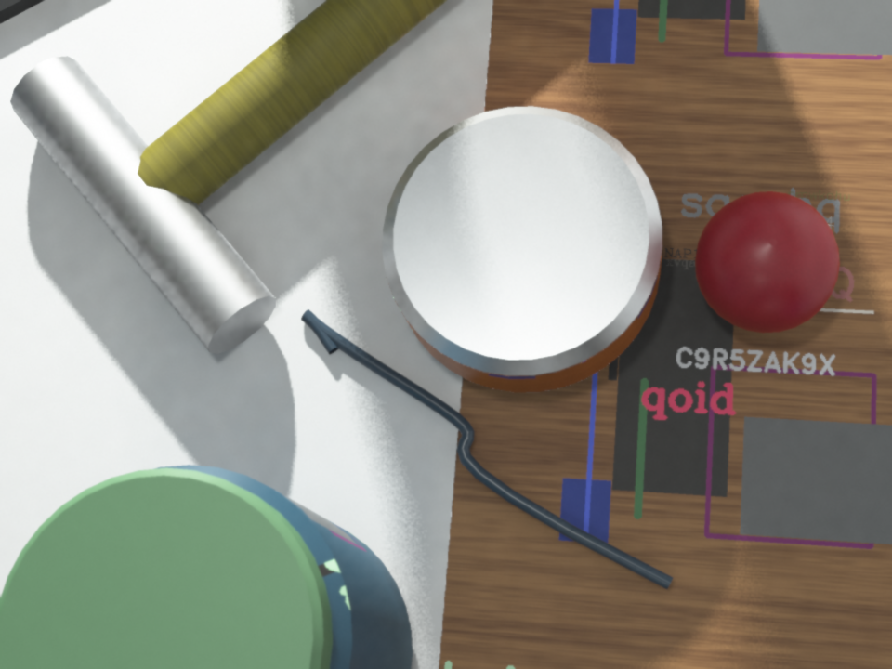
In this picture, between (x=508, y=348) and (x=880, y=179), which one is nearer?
(x=508, y=348)

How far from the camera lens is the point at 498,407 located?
48.1 cm

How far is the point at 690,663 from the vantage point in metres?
0.457

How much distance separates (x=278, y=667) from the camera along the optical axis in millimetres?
339

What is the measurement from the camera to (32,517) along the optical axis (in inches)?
19.28

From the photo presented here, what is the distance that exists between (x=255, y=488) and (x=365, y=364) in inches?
4.80

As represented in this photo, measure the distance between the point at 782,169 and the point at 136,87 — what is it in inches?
8.62

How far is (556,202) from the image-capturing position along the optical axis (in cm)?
45.7

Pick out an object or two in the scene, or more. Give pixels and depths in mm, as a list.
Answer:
- ball (767, 262): 439 mm
- hammer (203, 154): 486 mm

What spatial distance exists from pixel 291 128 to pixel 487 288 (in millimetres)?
96

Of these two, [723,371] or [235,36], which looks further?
[235,36]

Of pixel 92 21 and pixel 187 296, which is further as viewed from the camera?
pixel 92 21

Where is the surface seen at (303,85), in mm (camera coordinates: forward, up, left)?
(489, 80, 46)

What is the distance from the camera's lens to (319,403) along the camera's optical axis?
487mm

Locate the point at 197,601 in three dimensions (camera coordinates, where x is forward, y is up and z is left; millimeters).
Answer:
(345, -61, 56)

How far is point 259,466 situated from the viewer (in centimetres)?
48.5

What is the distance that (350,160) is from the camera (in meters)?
0.505

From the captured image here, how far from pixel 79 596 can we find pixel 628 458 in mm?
189
